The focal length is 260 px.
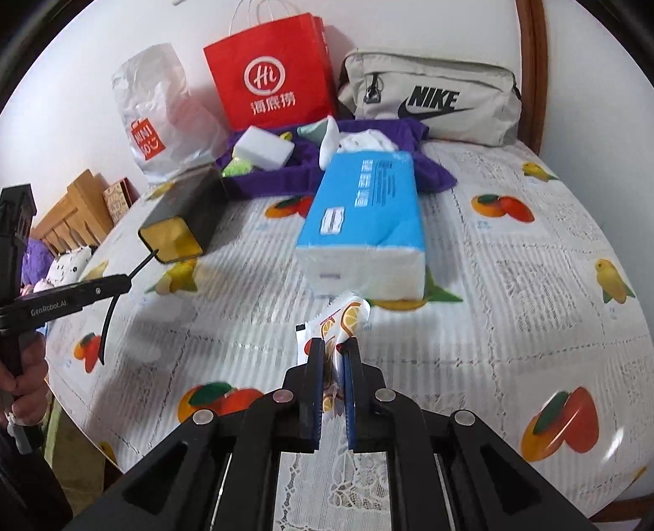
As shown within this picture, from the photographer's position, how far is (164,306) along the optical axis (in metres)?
0.235

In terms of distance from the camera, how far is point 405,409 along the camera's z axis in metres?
0.065

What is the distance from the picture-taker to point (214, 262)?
268 millimetres

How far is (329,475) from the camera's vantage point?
0.113m

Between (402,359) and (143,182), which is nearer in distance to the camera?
(402,359)

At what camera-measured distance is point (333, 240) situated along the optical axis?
0.168 meters

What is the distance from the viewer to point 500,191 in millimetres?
271

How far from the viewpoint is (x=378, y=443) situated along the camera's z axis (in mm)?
59

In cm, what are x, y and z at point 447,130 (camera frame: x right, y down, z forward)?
(21.5, -24.8, 38.3)

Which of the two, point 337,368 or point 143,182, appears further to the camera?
point 143,182

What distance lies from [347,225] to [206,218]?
200 mm

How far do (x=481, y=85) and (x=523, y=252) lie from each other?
0.351 m

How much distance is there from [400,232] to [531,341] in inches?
5.18

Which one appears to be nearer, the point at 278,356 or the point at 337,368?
the point at 337,368

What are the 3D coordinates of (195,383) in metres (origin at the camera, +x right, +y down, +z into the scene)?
(-0.105, 0.092, 0.170)

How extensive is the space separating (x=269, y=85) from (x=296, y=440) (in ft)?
1.805

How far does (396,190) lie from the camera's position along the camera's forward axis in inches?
7.58
